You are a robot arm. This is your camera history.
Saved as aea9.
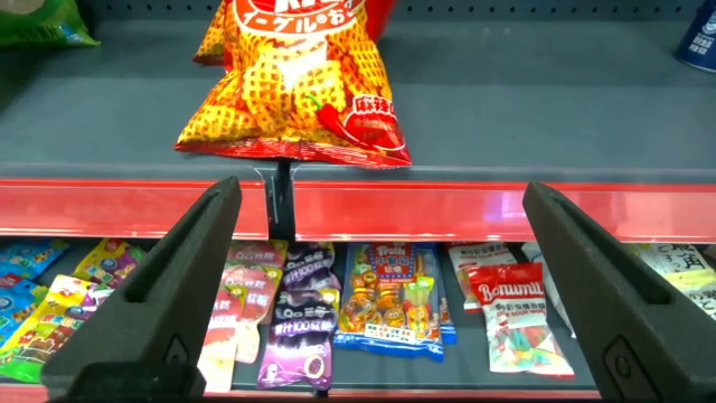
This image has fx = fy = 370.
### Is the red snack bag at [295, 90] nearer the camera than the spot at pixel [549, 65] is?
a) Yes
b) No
a

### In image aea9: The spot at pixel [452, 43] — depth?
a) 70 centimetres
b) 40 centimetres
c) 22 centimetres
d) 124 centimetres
b

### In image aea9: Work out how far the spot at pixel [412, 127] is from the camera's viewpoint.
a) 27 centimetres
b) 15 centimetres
a

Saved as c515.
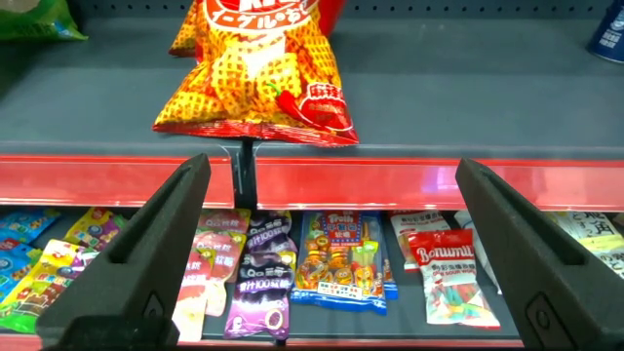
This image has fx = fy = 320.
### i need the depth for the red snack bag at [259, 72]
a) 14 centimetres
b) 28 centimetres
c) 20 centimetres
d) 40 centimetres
c

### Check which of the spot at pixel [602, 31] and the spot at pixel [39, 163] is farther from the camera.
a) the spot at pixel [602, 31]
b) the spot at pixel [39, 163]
a

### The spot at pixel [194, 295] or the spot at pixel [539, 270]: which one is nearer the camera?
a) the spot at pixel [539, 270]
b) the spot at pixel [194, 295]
a

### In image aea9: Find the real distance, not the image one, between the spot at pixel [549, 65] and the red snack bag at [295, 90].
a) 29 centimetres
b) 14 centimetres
a

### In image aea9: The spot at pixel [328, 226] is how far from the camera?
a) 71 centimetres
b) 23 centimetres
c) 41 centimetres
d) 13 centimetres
b

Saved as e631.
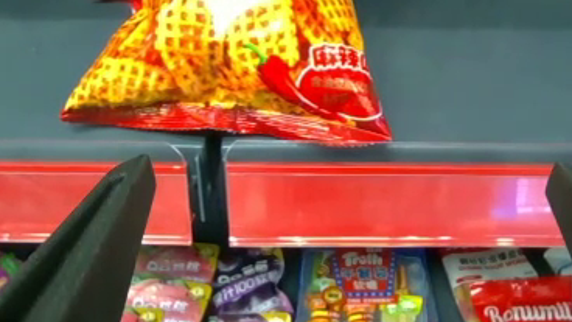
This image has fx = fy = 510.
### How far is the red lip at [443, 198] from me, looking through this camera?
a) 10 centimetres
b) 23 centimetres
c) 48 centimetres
b

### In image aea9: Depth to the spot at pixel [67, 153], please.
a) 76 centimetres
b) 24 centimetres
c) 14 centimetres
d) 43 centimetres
b

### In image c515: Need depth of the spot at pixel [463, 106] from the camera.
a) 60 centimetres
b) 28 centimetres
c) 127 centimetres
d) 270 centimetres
b

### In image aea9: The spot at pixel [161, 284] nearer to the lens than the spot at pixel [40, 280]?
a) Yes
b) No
a

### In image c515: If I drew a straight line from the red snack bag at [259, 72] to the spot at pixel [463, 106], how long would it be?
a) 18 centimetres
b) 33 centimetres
a

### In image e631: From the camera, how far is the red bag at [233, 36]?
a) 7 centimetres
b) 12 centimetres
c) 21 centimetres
c

